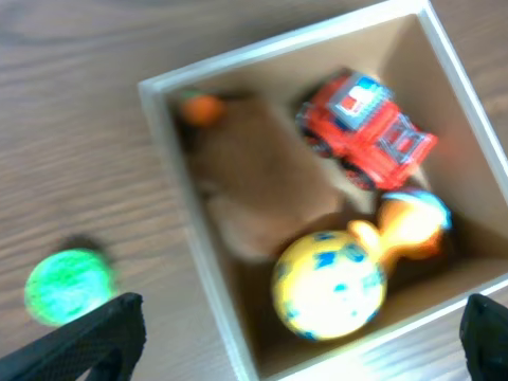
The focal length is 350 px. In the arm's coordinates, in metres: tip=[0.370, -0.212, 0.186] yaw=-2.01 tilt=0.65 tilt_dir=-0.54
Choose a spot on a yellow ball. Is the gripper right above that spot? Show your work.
Yellow ball: pixel (329, 282)
Spot straight below the gripper: (282, 284)
Offset right in the picture: about 0.025 m
Offset up in the picture: about 0.003 m
Picture right, in the arm's axes = (cos(yaw), sin(yaw)) = (cos(-2.01), sin(-2.01)) = (-0.425, -0.905)
Picture up, in the arm's axes = (-sin(yaw), cos(yaw)) = (0.905, -0.425)
Move = offset right * picture right + offset up * picture up = 0.025 * (-0.425, -0.905) + 0.003 * (0.905, -0.425) = (-0.008, -0.024) m
Target = tip + move = (0.370, -0.212) + (-0.008, -0.024) = (0.362, -0.236) m
Length of the move = sqrt((-0.008)^2 + (-0.024)^2) = 0.025 m
Lined up (within 0.02 m)? 0.025 >= 0.02, so no
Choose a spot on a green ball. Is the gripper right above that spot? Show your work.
Green ball: pixel (70, 280)
Spot straight below the gripper: (282, 284)
Offset right in the picture: about -0.154 m
Offset up in the picture: about -0.003 m
Picture right, in the arm's axes = (cos(yaw), sin(yaw)) = (cos(-2.01), sin(-2.01)) = (-0.425, -0.905)
Picture up, in the arm's axes = (-sin(yaw), cos(yaw)) = (0.905, -0.425)
Move = offset right * picture right + offset up * picture up = -0.154 * (-0.425, -0.905) + (-0.003) * (0.905, -0.425) = (0.063, 0.141) m
Target = tip + move = (0.370, -0.212) + (0.063, 0.141) = (0.433, -0.071) m
Length of the move = sqrt(0.063^2 + 0.141^2) = 0.154 m
Lined up (within 0.02 m)? 0.154 >= 0.02, so no
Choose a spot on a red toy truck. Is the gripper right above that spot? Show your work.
Red toy truck: pixel (357, 128)
Spot straight below the gripper: (282, 284)
Offset right in the picture: about 0.052 m
Offset up in the picture: about 0.104 m
Picture right, in the arm's axes = (cos(yaw), sin(yaw)) = (cos(-2.01), sin(-2.01)) = (-0.425, -0.905)
Picture up, in the arm's axes = (-sin(yaw), cos(yaw)) = (0.905, -0.425)
Move = offset right * picture right + offset up * picture up = 0.052 * (-0.425, -0.905) + 0.104 * (0.905, -0.425) = (0.072, -0.091) m
Target = tip + move = (0.370, -0.212) + (0.072, -0.091) = (0.442, -0.303) m
Length of the move = sqrt(0.072^2 + (-0.091)^2) = 0.116 m
Lined up (within 0.02 m)? 0.116 >= 0.02, so no
